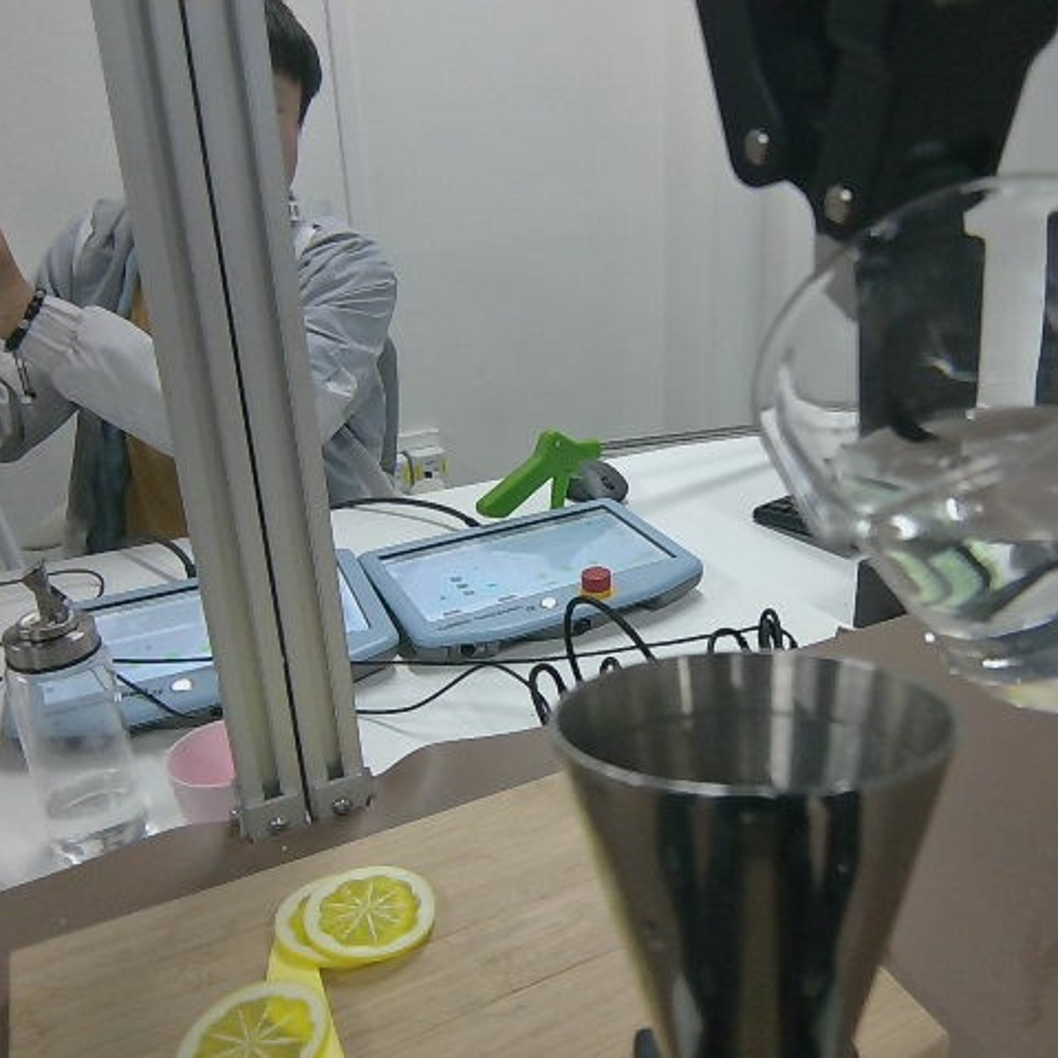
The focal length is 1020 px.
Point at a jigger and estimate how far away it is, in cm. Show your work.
Pixel: (735, 876)
Edges: (596, 855), (915, 855)
Apparent size = 915 - 596 = 319 px
Real size: about 4.0 cm
Depth = focal length * real size / apparent size = 1020 * 4.0 / 319 = 12.8 cm
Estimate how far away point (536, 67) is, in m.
2.45
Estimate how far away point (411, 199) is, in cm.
242.3
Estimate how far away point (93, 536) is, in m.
1.41
